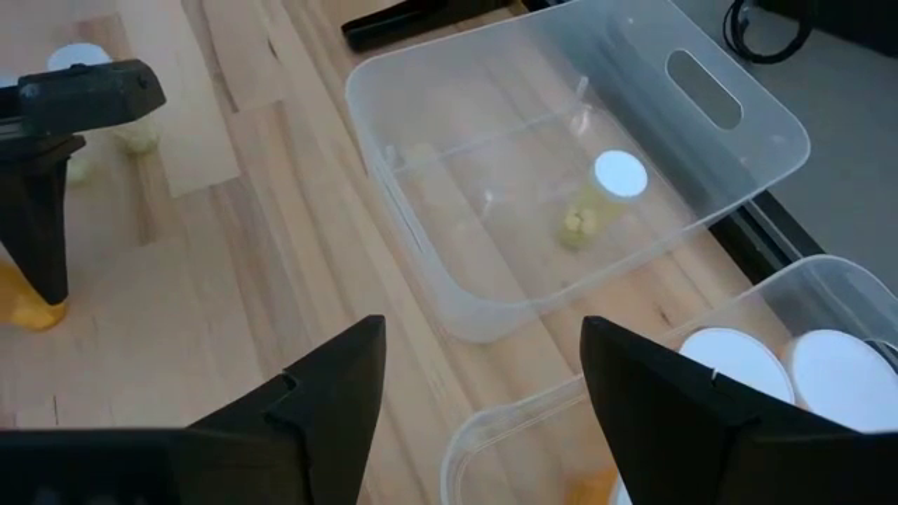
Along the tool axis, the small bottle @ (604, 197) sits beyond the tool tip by 0.123 m.
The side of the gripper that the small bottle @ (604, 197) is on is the right.
